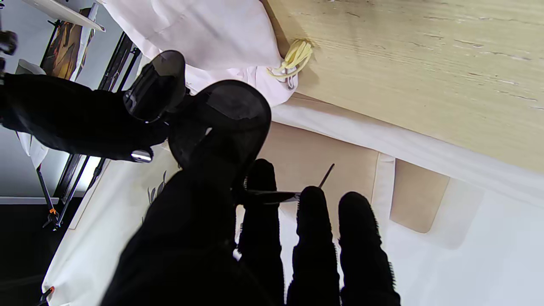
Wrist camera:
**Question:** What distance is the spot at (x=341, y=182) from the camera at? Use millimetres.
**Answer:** Looks like 491 millimetres.

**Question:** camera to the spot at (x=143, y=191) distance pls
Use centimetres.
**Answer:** Roughly 81.7 centimetres from the viewpoint.

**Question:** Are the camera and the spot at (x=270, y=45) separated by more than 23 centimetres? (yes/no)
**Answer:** yes

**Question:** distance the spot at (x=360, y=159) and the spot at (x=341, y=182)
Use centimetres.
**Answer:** Around 6.4 centimetres.

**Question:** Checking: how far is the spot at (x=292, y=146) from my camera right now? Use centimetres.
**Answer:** That's 57.2 centimetres.

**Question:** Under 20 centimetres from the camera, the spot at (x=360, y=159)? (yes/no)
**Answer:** no

